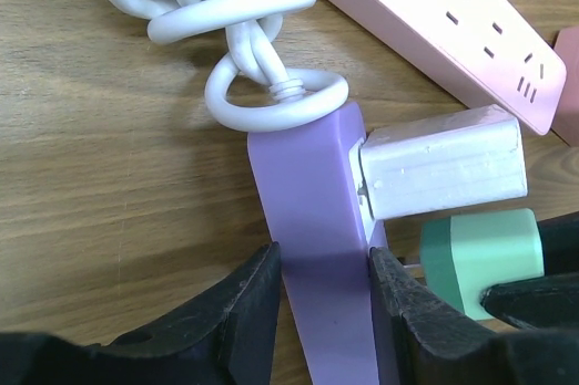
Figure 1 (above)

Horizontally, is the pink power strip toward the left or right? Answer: right
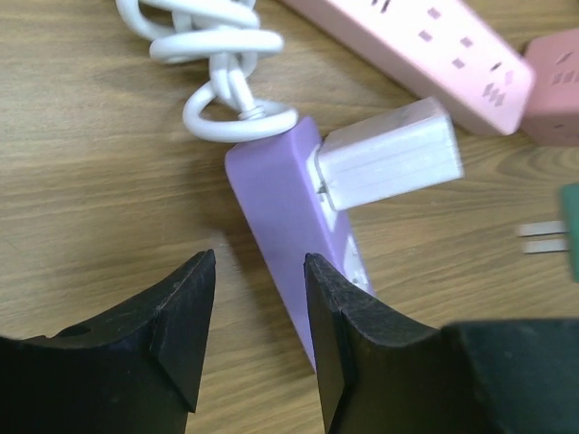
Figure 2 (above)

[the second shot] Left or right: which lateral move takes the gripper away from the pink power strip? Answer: left
